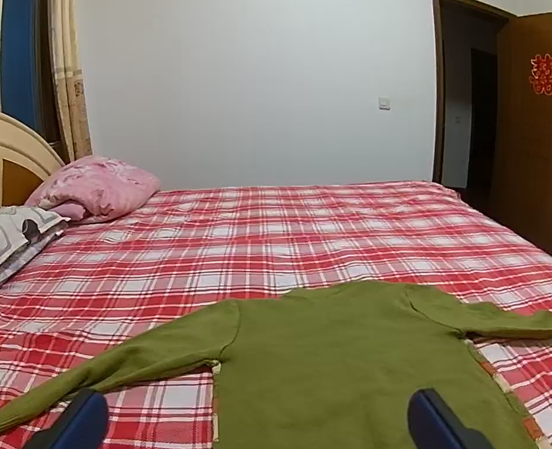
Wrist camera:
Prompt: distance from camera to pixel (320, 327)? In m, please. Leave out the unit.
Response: 0.54

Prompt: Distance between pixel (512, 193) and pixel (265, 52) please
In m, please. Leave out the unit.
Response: 2.16

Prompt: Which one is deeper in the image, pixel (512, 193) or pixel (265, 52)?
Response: pixel (512, 193)

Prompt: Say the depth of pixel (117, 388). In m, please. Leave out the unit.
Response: 0.40

